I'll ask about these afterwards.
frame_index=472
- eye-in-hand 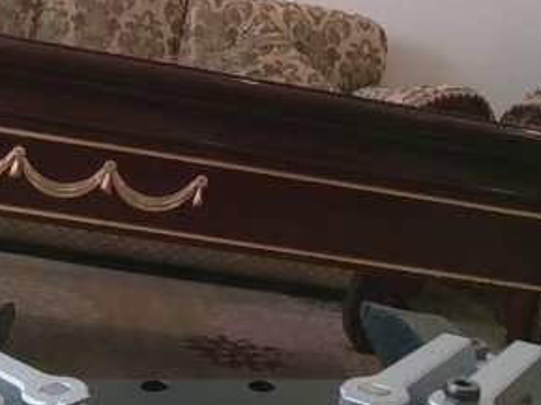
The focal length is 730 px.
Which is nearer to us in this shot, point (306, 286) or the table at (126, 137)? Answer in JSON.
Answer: {"answer": "table at (126, 137)"}
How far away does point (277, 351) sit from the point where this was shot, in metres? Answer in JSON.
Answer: {"answer_m": 1.57}
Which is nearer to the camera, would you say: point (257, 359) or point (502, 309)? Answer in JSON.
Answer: {"answer": "point (257, 359)"}
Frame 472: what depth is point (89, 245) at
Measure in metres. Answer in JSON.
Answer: {"answer_m": 2.00}
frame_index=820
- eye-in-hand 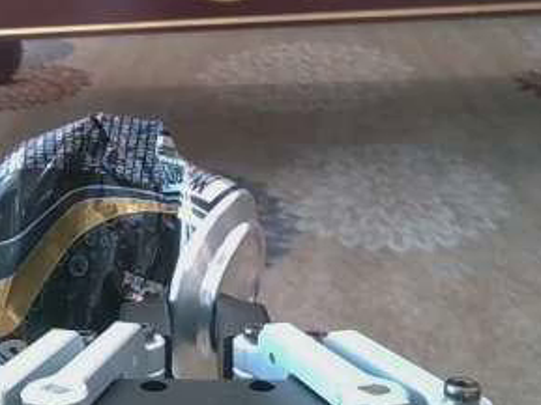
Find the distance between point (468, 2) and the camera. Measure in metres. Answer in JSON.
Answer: {"answer_m": 0.83}
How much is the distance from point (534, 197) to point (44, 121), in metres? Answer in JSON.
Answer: {"answer_m": 0.88}
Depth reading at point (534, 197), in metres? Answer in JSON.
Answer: {"answer_m": 1.10}
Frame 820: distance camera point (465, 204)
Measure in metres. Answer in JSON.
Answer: {"answer_m": 1.08}
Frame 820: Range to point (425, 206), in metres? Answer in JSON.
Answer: {"answer_m": 1.08}
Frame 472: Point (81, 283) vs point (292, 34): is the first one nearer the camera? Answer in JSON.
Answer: {"answer": true}
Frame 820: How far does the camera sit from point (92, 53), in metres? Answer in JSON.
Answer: {"answer_m": 1.77}
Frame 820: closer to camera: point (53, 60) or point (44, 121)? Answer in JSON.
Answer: {"answer": "point (44, 121)"}
